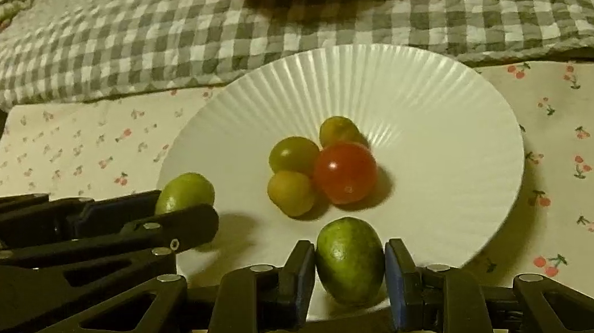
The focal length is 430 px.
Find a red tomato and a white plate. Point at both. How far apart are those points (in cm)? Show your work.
Red tomato: at (346, 167), depth ≈ 23.3 cm
White plate: at (444, 136), depth ≈ 25.4 cm
Gap across the image ≈ 6.1 cm
Depth gap = 25.4 - 23.3 = 2.1 cm
Distance = √(gap across the image² + depth gap²) = √(6.1² + 2.1²) = 6.5 cm
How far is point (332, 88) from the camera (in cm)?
30.2
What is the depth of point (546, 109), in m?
0.278
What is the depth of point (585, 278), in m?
0.187
